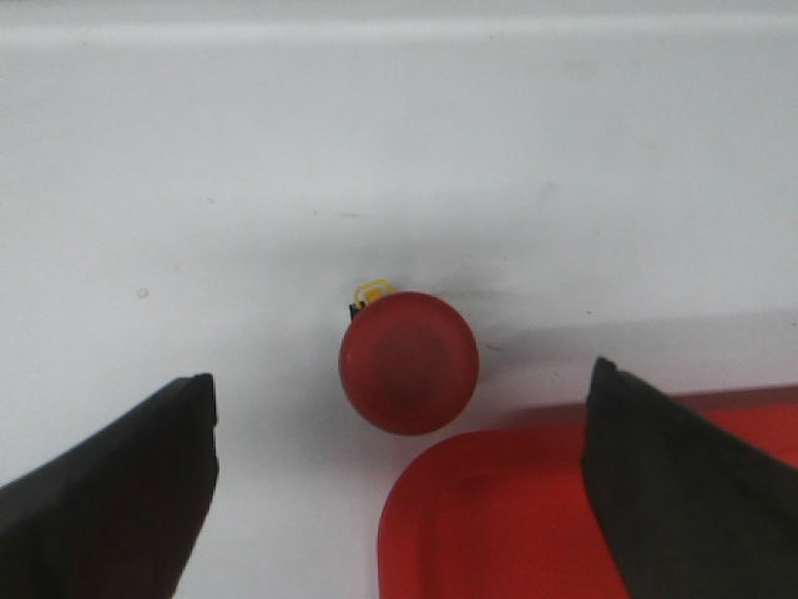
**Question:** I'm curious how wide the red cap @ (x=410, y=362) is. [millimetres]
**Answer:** 40 millimetres

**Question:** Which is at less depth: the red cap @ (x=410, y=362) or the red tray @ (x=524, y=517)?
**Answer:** The red cap

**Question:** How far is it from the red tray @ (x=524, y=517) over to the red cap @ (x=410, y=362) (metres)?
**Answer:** 0.110 metres

